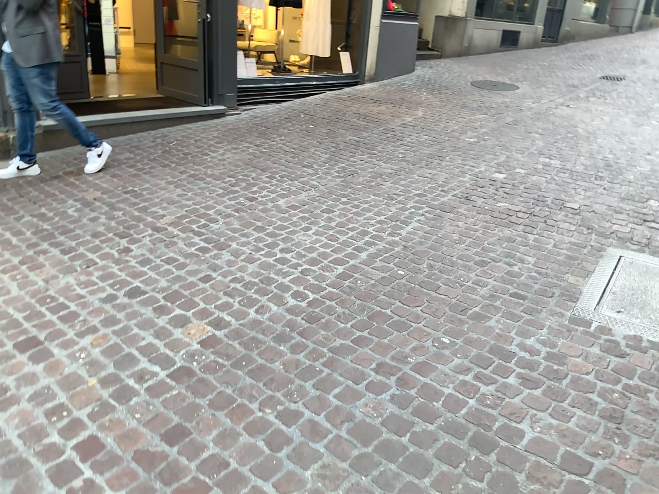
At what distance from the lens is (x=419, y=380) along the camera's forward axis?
2.15 metres

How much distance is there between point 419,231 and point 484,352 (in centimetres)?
130

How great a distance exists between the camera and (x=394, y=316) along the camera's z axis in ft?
8.48

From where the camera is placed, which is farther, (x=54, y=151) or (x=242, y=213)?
(x=54, y=151)

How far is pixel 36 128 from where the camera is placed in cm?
424

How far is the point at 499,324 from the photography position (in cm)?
252

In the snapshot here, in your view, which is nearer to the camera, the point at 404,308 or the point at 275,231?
the point at 404,308

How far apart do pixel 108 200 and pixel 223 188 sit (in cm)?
82

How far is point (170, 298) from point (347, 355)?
0.97 meters

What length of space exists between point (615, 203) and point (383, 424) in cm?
293

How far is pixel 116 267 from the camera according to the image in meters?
2.99

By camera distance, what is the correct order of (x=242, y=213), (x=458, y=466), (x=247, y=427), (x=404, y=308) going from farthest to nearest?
1. (x=242, y=213)
2. (x=404, y=308)
3. (x=247, y=427)
4. (x=458, y=466)

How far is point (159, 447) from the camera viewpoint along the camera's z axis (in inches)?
71.9

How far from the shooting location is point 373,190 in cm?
417

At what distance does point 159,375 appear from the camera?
2164 mm

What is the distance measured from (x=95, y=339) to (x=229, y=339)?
0.58 metres

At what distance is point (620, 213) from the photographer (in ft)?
12.5

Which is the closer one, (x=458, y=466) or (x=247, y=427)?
(x=458, y=466)

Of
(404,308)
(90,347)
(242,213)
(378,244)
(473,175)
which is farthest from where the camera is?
(473,175)

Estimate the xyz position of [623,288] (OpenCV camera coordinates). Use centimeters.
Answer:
(157, 21, 287)

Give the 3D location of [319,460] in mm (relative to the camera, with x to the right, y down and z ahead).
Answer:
(-16, 698, 1788)

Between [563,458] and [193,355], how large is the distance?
56.9 inches

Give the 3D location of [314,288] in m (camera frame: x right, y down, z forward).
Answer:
(-0.05, 0.21, 2.82)
